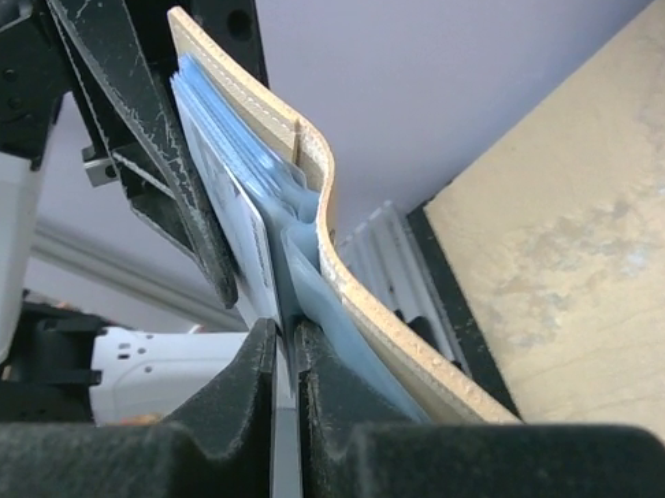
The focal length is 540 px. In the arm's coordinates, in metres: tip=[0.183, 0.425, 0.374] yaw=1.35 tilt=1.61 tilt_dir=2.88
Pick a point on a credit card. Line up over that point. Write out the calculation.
Credit card: at (233, 227)
Spot straight below the gripper: right of the picture
Offset right in the picture ≈ 0.010 m (measured parallel to the ground, though from here the point appears left of the landing spot)
Offset up in the picture ≈ 0.015 m
Picture right, in the arm's axes = (cos(yaw), sin(yaw)) = (cos(1.35), sin(1.35)) = (0.219, 0.976)
Picture up, in the arm's axes = (-sin(yaw), cos(yaw)) = (-0.976, 0.219)
Move = offset right · picture right + offset up · picture up = 0.010 · (0.219, 0.976) + 0.015 · (-0.976, 0.219) = (-0.012, 0.013) m
Goal = tip + move = (0.183, 0.425) + (-0.012, 0.013) = (0.171, 0.438) m
Length of the move = √((-0.012)² + 0.013²) = 0.018 m
Lined up to begin with (within 0.02 m)? 0.018 < 0.02, so yes
